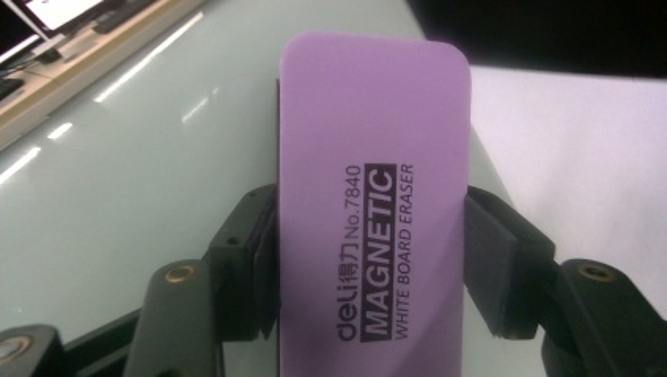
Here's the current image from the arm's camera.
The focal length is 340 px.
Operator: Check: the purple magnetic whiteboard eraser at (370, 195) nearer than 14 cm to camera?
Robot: Yep
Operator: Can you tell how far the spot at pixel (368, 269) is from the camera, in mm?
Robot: 78 mm
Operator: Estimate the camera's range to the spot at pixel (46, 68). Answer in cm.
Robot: 120.8 cm
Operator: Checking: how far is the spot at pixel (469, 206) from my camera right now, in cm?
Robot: 8.1 cm
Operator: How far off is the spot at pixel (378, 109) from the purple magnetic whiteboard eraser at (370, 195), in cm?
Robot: 2.0 cm
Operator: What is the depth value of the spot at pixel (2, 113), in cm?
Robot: 103.1 cm
